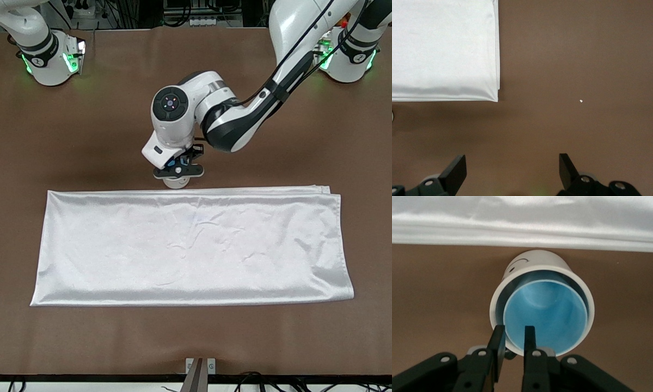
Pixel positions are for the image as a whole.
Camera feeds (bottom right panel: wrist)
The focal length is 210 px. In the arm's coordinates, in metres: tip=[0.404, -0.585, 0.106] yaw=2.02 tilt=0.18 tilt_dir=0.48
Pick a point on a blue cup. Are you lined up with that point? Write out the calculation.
Blue cup: at (547, 314)
Going straight down, the gripper lands at: (517, 308)
Offset right in the picture ≈ 0.033 m
Offset up in the picture ≈ -0.018 m
Picture right, in the arm's axes = (cos(yaw), sin(yaw)) = (cos(2.02), sin(2.02)) = (-0.434, 0.901)
Picture up, in the arm's axes = (-sin(yaw), cos(yaw)) = (-0.901, -0.434)
Move = offset right * picture right + offset up * picture up = 0.033 * (-0.434, 0.901) + (-0.018) * (-0.901, -0.434) = (0.002, 0.038) m
Goal = tip + move = (0.404, -0.585) + (0.002, 0.038) = (0.406, -0.547) m
Length of the move = sqrt(0.002^2 + 0.038^2) = 0.038 m
Lined up (within 0.02 m)? 0.038 >= 0.02, so no
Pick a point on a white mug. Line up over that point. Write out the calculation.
White mug: at (537, 260)
Going straight down, the gripper lands at: (517, 308)
Offset right in the picture ≈ 0.021 m
Offset up in the picture ≈ 0.054 m
Picture right, in the arm's axes = (cos(yaw), sin(yaw)) = (cos(2.02), sin(2.02)) = (-0.434, 0.901)
Picture up, in the arm's axes = (-sin(yaw), cos(yaw)) = (-0.901, -0.434)
Move = offset right * picture right + offset up * picture up = 0.021 * (-0.434, 0.901) + 0.054 * (-0.901, -0.434) = (-0.058, -0.005) m
Goal = tip + move = (0.404, -0.585) + (-0.058, -0.005) = (0.346, -0.590) m
Length of the move = sqrt((-0.058)^2 + (-0.005)^2) = 0.058 m
Lined up to begin with (within 0.02 m)? 0.058 >= 0.02, so no
